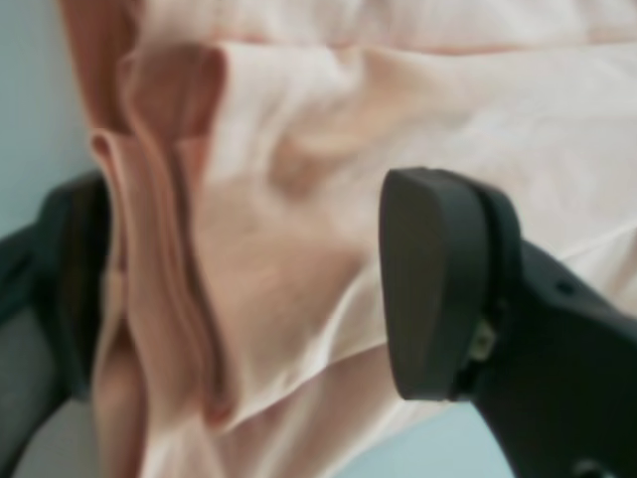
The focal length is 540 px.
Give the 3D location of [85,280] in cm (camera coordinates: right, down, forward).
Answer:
(-3.8, 0.7, 8.5)

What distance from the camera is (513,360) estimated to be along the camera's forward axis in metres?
0.08

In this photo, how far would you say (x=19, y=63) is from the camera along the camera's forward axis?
97 millimetres

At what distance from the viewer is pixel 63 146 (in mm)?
98

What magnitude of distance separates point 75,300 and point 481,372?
0.07m

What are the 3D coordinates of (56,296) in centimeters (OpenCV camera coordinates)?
(-3.9, 0.9, 7.7)

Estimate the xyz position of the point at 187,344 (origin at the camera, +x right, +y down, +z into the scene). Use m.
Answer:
(-0.024, 0.019, 0.097)

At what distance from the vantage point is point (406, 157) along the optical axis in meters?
0.13

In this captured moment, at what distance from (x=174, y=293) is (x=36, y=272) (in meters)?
0.03

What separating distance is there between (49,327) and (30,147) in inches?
1.58

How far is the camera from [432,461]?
0.18 meters

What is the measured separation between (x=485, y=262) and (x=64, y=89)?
81mm

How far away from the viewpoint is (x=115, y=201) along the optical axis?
92 mm

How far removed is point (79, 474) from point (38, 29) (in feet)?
0.30

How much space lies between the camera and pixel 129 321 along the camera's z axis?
93 millimetres

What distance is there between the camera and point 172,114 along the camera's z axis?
0.10 meters

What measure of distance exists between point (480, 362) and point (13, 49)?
99 mm

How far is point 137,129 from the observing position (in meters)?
0.10
